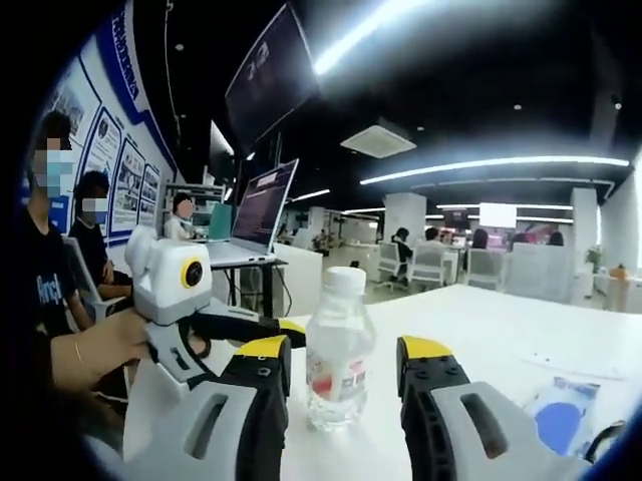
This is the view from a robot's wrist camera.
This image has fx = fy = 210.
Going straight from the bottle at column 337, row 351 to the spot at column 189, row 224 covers 2.14 m.
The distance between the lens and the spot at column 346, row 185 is 5.14 m.
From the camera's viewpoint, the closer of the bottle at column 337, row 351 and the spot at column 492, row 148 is the bottle at column 337, row 351.
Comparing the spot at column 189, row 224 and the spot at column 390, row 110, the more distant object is the spot at column 390, row 110.
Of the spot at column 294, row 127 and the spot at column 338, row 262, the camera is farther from the spot at column 338, row 262.
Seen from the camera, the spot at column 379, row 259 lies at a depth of 3.57 m.
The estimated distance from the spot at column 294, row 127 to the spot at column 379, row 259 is 2.71 m.
